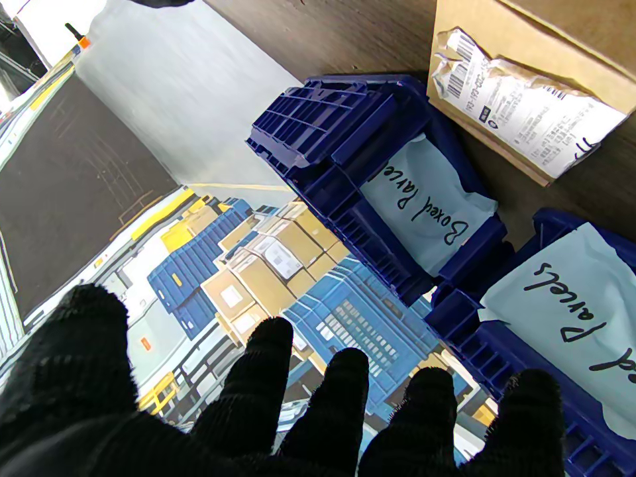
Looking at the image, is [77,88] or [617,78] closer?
[617,78]

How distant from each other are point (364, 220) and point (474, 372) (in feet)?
0.498

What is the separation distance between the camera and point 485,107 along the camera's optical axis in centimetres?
21.8

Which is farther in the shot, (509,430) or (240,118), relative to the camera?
(240,118)

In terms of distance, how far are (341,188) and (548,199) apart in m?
0.171

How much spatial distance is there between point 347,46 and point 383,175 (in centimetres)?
15.9

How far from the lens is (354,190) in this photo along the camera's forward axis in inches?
12.37

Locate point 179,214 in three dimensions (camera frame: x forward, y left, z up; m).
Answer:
(0.711, 0.270, 0.047)

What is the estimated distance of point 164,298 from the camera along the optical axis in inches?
24.97

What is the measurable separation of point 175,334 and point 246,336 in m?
0.130

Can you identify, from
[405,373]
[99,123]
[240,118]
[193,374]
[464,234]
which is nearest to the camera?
[464,234]

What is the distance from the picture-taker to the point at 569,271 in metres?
0.251

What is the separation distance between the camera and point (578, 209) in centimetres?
27.5

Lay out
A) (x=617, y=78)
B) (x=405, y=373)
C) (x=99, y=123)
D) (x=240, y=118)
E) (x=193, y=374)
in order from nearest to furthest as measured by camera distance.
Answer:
(x=617, y=78)
(x=405, y=373)
(x=193, y=374)
(x=240, y=118)
(x=99, y=123)

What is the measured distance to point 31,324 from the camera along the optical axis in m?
0.693

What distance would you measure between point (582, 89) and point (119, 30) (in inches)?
41.98

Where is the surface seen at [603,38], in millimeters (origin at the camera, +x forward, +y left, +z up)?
(139, -111, 78)

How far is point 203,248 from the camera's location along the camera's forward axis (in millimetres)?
661

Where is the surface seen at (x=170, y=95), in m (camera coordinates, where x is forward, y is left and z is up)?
(0.820, 0.330, 0.321)

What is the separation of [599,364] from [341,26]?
0.359 meters

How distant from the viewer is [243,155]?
2.395 feet

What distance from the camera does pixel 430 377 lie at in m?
0.122

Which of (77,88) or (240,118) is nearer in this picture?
(240,118)
